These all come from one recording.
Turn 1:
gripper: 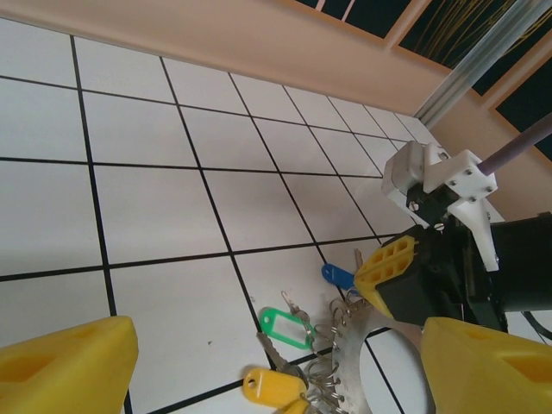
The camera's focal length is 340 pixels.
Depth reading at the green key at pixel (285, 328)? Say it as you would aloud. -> Eleven inches.
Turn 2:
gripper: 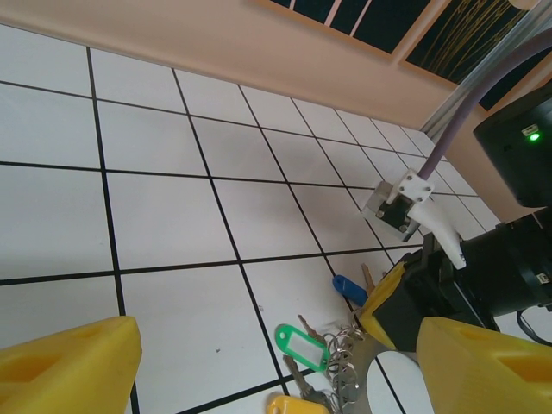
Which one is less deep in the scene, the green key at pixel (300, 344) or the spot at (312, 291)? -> The green key at pixel (300, 344).
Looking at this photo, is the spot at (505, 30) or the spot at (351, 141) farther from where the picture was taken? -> The spot at (505, 30).
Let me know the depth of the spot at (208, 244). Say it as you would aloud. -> Twelve inches.
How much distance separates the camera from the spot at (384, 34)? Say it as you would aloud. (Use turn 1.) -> Twenty-four inches.
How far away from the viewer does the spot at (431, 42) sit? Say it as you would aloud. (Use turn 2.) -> Twenty-five inches.
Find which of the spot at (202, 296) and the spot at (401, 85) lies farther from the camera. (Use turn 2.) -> The spot at (401, 85).
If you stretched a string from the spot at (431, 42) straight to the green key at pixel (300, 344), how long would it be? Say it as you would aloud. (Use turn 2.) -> Twenty-five inches.
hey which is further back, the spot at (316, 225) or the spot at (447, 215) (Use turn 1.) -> The spot at (316, 225).
